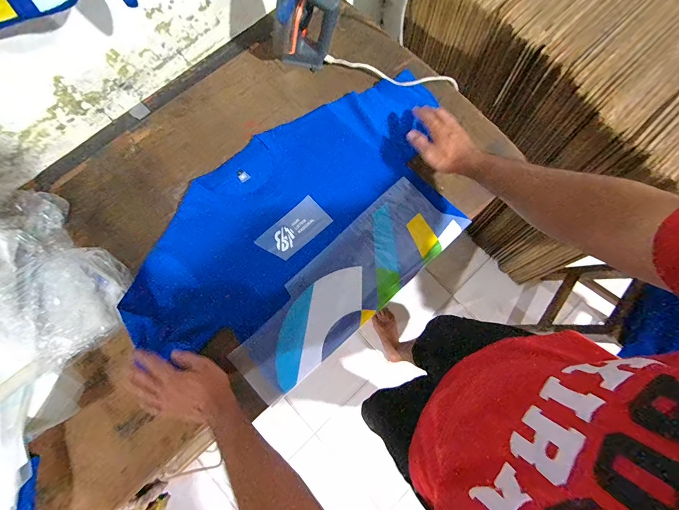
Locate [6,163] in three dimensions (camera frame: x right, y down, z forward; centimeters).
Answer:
(-62.7, -17.2, 58.3)

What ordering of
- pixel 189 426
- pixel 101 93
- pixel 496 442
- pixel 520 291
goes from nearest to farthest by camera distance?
pixel 496 442 → pixel 189 426 → pixel 101 93 → pixel 520 291

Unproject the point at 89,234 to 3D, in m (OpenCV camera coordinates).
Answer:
(-0.477, -0.039, 0.591)

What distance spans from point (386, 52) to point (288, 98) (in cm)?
24.4

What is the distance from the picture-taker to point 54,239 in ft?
1.961

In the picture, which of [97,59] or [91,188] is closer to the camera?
[97,59]

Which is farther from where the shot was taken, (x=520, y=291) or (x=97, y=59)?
(x=520, y=291)

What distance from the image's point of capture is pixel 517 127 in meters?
0.839

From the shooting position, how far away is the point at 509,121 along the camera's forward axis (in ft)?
2.762

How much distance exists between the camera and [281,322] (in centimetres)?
56.2

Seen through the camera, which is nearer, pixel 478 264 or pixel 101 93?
pixel 101 93

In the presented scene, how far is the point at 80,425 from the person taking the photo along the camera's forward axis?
522mm

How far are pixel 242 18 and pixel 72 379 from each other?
31.74 inches

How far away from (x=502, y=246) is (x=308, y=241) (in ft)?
3.406

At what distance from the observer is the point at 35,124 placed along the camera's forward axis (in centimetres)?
56.7

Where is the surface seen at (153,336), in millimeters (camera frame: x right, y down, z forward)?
(-309, 135, 514)

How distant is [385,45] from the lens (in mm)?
694

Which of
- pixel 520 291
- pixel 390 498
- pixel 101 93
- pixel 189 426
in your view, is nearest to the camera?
pixel 189 426

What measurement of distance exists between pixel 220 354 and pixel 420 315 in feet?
3.118

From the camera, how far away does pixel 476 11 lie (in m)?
0.684

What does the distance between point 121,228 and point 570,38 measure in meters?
1.015

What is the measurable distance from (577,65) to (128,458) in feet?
3.760

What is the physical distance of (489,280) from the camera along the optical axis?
136.2 cm
